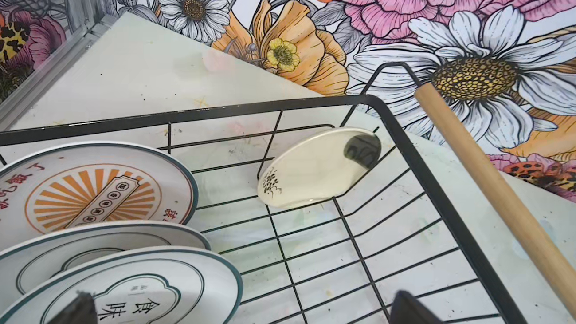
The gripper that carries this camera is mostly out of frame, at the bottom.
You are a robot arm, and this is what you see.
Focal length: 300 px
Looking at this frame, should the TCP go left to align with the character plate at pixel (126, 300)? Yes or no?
Yes
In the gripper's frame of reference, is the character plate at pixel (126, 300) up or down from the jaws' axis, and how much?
Down by 114 millimeters
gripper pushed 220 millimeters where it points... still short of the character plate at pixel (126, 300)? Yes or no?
No
